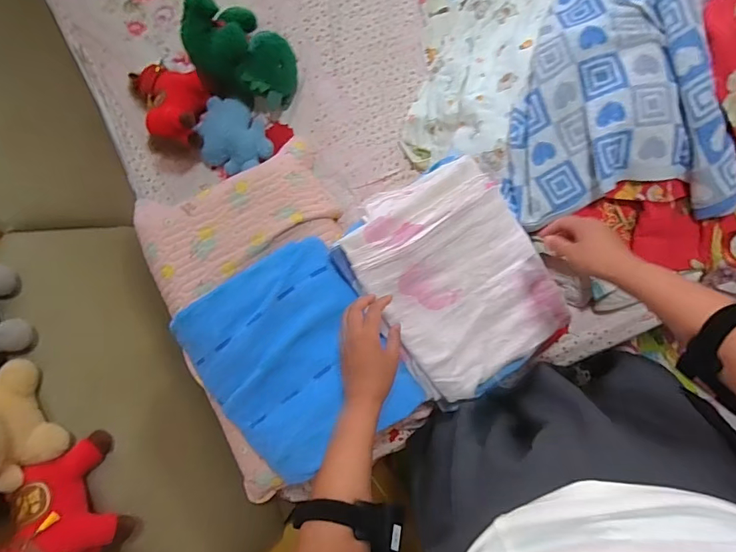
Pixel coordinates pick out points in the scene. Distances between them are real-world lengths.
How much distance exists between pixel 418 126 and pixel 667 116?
1.533 feet

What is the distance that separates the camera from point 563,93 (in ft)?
2.284

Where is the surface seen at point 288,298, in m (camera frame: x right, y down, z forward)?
(-0.129, 0.037, 0.679)

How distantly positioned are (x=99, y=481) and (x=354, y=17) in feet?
3.651

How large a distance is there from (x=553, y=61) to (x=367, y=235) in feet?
1.430

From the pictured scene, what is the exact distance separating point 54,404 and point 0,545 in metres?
0.197

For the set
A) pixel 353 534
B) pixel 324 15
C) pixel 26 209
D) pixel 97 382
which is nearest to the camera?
pixel 353 534

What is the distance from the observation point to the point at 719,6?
665 mm

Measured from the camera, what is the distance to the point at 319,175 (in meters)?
1.006

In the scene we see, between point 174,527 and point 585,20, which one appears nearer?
point 585,20

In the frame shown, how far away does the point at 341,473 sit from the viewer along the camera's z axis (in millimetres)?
459

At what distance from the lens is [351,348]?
0.558m

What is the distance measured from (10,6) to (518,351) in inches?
56.13

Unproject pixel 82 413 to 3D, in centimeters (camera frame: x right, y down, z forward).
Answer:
(-48.9, 23.5, 71.5)

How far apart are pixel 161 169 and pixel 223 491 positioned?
764 millimetres

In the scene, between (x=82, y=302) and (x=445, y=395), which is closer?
(x=445, y=395)

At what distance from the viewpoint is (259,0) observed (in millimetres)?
1070

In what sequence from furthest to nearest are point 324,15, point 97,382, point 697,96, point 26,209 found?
point 324,15 → point 26,209 → point 97,382 → point 697,96

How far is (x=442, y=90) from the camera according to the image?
92.0cm

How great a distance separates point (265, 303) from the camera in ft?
2.202

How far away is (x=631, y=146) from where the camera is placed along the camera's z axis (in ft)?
2.249

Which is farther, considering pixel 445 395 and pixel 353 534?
pixel 445 395

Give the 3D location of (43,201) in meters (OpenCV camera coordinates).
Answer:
(-0.714, -0.165, 0.918)
